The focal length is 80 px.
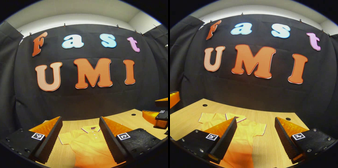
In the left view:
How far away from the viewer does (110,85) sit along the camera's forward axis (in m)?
0.698

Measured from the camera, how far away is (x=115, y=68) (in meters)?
0.680

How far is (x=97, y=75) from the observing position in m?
0.668

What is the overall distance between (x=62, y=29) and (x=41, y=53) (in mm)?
399

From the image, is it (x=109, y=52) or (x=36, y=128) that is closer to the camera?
(x=36, y=128)

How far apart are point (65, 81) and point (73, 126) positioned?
18.52 inches

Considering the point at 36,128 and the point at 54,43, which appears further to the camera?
the point at 54,43

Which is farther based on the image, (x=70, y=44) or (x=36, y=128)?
(x=70, y=44)

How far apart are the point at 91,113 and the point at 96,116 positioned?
72 millimetres

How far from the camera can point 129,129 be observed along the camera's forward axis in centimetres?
7.6

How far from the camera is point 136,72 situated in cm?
64.1

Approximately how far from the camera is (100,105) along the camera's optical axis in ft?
2.350

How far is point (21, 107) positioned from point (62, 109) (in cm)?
52.0

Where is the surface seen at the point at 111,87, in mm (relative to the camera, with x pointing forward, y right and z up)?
(709, 274, -37)

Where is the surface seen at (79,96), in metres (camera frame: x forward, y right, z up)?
(0.688, -0.040, -0.135)

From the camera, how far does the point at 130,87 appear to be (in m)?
0.677

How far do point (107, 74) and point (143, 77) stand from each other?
42.5 cm

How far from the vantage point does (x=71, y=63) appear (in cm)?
65.4

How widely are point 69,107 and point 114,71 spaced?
0.584m

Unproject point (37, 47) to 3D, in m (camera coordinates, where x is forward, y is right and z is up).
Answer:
(0.611, -0.496, 0.458)

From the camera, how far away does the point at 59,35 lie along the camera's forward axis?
2.032ft
